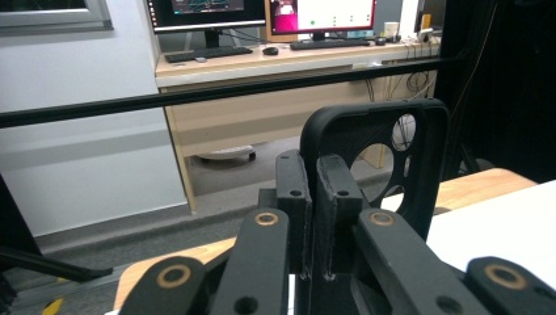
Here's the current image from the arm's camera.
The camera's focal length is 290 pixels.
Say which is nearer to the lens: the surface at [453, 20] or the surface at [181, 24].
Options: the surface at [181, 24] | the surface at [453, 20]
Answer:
the surface at [453, 20]
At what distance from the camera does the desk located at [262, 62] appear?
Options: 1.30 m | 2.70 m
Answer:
1.30 m
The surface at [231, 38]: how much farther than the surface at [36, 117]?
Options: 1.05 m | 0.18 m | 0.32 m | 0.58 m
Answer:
1.05 m
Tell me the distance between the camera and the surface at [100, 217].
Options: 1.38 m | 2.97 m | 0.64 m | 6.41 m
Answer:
1.38 m
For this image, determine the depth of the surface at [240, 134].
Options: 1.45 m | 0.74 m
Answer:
1.45 m
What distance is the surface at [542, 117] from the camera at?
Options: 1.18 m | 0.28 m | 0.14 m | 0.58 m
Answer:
1.18 m
